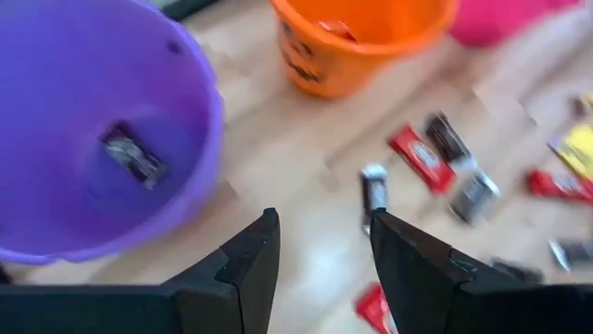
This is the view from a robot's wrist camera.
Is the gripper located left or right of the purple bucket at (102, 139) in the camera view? Right
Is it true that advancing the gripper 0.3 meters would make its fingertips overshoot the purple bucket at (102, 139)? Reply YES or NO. YES
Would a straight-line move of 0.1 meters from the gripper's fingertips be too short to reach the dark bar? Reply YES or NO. YES
